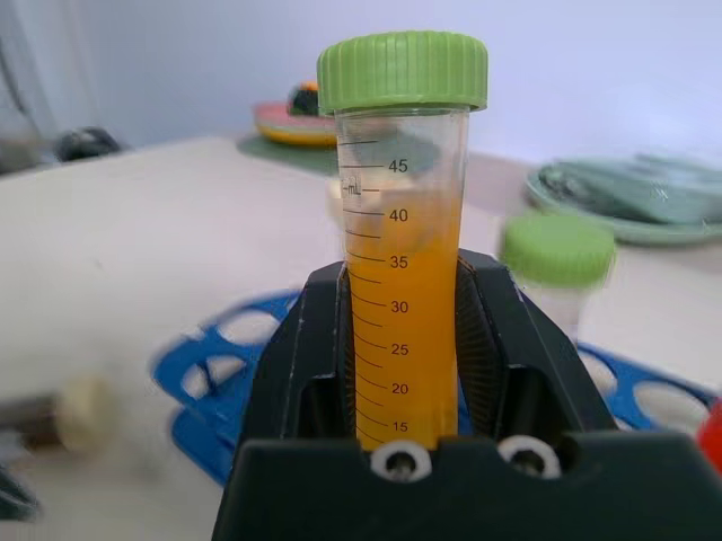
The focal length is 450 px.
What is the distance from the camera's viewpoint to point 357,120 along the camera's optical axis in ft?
0.269

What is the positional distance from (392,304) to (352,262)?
0.49 inches

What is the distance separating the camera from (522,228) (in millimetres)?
148

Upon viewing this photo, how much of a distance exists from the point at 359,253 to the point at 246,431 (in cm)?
4.1

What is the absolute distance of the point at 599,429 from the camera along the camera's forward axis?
6.4cm

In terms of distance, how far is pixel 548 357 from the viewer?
0.216 feet

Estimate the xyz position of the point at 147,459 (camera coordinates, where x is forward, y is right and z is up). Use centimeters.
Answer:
(19.3, -9.1, -8.3)

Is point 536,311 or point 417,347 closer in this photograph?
point 536,311

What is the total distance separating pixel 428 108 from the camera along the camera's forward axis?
78mm

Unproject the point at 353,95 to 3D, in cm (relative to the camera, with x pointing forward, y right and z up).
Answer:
(7.7, 0.0, 3.0)

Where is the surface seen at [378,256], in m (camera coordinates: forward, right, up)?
(0.088, 0.004, 0.003)

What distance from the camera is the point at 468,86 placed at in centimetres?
7.8

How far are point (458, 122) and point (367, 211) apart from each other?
24 mm

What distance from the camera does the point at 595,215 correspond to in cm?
39.5

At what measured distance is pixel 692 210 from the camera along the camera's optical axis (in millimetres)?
375

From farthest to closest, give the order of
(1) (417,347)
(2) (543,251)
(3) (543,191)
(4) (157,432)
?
(3) (543,191) → (4) (157,432) → (2) (543,251) → (1) (417,347)

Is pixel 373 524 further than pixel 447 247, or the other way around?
pixel 447 247

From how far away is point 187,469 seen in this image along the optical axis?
19.0 centimetres

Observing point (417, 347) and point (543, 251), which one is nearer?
point (417, 347)

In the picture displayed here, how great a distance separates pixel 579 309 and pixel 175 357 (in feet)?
0.532

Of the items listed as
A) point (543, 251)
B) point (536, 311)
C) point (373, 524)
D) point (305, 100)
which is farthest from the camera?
point (305, 100)

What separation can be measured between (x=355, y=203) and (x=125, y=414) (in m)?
0.187
